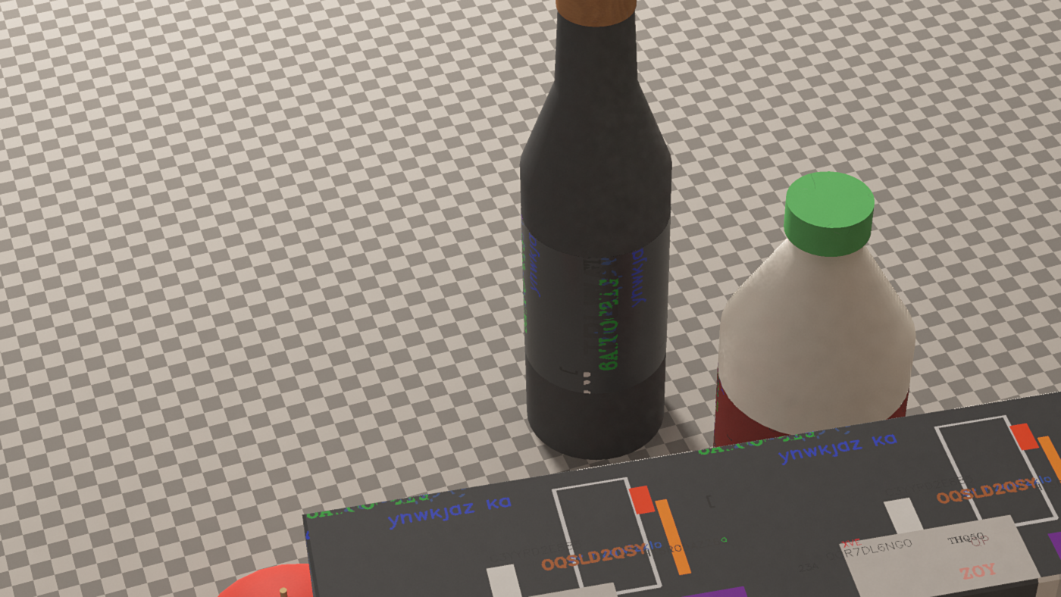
- the spot at (693, 230) distance from lens: 1036 mm
- Distance (the spot at (942, 23), the spot at (305, 592)): 543 mm
- point-to-point distance the spot at (708, 370)–the spot at (693, 230): 95 mm
- the spot at (332, 186) depth (from camera): 1065 mm
- the spot at (942, 23) z distance from camera: 1156 mm
- the spot at (539, 429) camera range: 932 mm
- camera range to the spot at (708, 370): 966 mm
